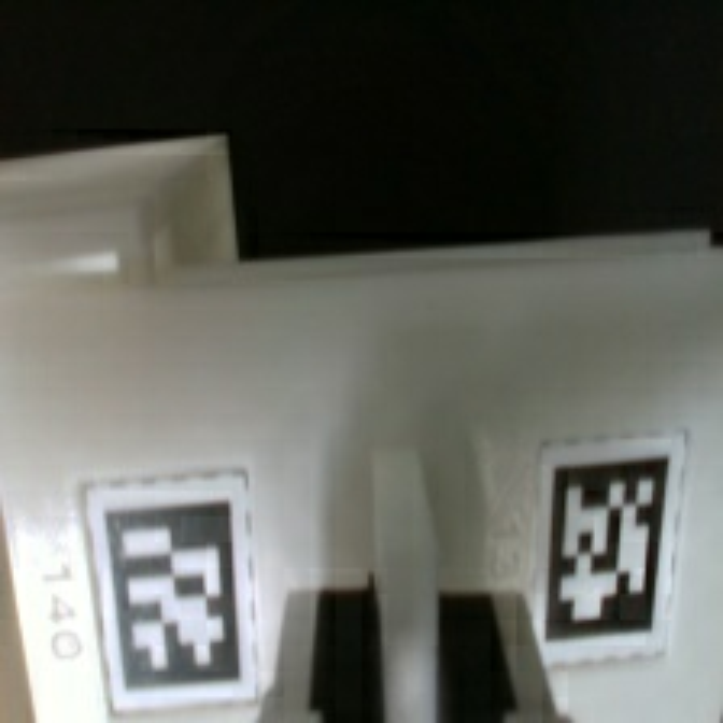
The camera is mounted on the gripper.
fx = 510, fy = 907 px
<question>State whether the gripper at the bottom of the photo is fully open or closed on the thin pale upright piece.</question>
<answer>The gripper looks closed on the thin pale upright piece.</answer>
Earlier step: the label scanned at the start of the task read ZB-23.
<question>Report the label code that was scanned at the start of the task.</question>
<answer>The label code scanned at the start was ZB-23.</answer>
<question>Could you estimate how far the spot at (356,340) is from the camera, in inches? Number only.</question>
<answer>3.0</answer>
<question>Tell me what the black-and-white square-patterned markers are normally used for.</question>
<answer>They are normally used to help a camera identify things and work out their position and orientation.</answer>
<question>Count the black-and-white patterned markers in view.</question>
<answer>There are two black-and-white patterned markers.</answer>
